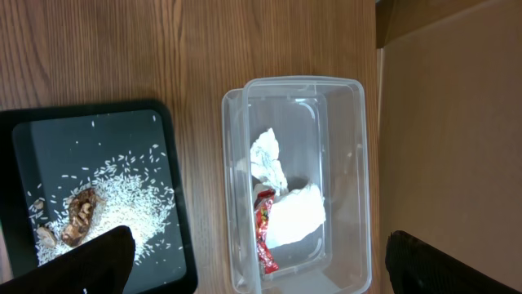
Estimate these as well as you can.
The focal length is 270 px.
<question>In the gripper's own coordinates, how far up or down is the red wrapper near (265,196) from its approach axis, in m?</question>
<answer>down 0.157 m</answer>
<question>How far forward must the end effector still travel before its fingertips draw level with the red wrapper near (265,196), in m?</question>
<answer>0.240 m</answer>
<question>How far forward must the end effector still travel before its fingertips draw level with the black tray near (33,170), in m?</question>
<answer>0.197 m</answer>
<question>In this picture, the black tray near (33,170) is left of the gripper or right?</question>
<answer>left</answer>
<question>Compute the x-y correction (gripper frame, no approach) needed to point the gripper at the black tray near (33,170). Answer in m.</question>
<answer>left 0.272 m, then down 0.089 m</answer>
